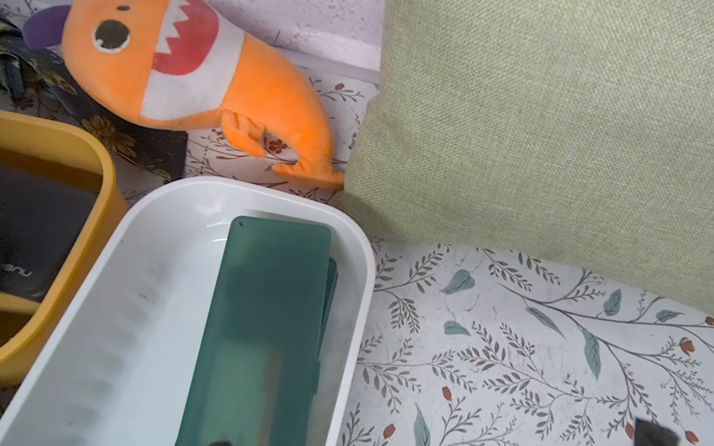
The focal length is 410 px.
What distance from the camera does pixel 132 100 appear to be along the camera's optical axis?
0.34m

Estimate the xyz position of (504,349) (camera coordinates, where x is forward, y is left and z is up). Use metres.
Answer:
(0.325, -0.125, -0.099)

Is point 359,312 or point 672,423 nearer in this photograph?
point 359,312

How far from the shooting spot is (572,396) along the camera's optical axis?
307 millimetres

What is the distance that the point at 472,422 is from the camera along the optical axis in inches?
11.78

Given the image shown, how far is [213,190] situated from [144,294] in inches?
3.23

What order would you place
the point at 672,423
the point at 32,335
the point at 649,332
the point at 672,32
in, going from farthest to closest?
the point at 649,332 → the point at 672,423 → the point at 32,335 → the point at 672,32

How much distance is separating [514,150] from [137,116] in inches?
11.13

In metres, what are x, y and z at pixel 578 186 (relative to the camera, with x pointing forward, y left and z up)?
(0.263, -0.155, 0.024)

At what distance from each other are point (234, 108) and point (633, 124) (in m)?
0.30

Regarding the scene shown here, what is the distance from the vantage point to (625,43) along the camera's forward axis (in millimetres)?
212

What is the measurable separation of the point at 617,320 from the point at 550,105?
0.22 m

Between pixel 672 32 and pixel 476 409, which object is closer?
pixel 672 32

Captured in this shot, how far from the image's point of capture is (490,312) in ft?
1.11

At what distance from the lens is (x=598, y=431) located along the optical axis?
29.5cm

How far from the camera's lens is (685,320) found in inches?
13.30

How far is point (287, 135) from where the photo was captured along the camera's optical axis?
1.242 ft

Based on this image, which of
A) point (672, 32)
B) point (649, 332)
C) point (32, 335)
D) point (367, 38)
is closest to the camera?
point (672, 32)

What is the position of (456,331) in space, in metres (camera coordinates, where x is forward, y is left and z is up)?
(0.331, -0.084, -0.085)

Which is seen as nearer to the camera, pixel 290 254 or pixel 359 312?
pixel 359 312

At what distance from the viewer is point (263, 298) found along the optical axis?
287 mm

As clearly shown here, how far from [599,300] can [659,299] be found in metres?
0.07

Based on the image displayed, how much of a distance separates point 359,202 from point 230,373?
15.3 centimetres
